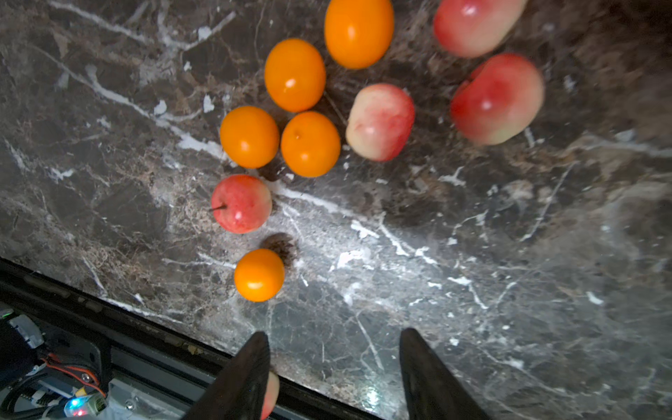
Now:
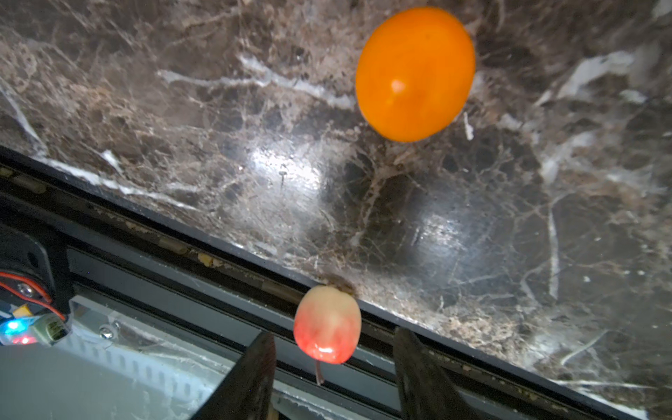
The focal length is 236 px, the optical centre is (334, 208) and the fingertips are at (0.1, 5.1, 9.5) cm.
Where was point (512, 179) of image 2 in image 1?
[333, 304]
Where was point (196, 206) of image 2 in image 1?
[182, 321]
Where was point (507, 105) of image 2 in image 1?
[317, 271]
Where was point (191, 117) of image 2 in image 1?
[178, 278]
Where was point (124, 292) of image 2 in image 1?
[142, 375]
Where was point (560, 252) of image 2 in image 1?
[373, 342]
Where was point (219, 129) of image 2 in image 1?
[191, 283]
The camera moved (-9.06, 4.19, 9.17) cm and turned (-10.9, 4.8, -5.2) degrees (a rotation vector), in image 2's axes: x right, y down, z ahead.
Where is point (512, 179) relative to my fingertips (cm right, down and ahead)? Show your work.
Same point in image 1: (333, 304)
Lens distortion: small
Corrected for the turn = (333, 304) rotated by (10.9, -4.8, 5.2) degrees = (307, 254)
Disparity in x = 307 - 512 = -205 px
Pixels from centre = 307 - 334 = -27 px
Depth = (focal length * move right - pixels from centre * move ahead) / disparity = (236 * (-9.06) - (-27) * 9.17) / (-205) = (-2138.16 - (-247.59)) / (-205) = -1890.57 / (-205) = 9.2 cm
Right of the camera = (x - centre x) * depth / focal length = (512 - 334) * 9.2 / 236 = 6.9 cm
Down from the camera = (y - centre y) * depth / focal length = (179 - 208) * 9.2 / 236 = -1.1 cm
From the fingertips = (right, down, depth) - fingertips = (6.9, -1.1, 9.2) - (0.1, 5.1, 9.5) = (6.8, -6.2, -0.3) cm
Between the fingers? no
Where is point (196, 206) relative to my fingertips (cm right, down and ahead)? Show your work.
Same point in image 1: (182, 321)
Lens distortion: small, but non-square pixels can throw off triangulation
Depth ≈ 12.1 cm
Right of the camera = (x - centre x) * depth / focal length = (196 - 334) * 12.1 / 236 = -7.1 cm
Down from the camera = (y - centre y) * depth / focal length = (206 - 208) * 12.1 / 236 = -0.1 cm
From the fingertips = (right, down, depth) - fingertips = (-7.1, -0.1, 12.1) - (0.1, 5.1, 9.5) = (-7.2, -5.2, 2.6) cm
Between the fingers? no
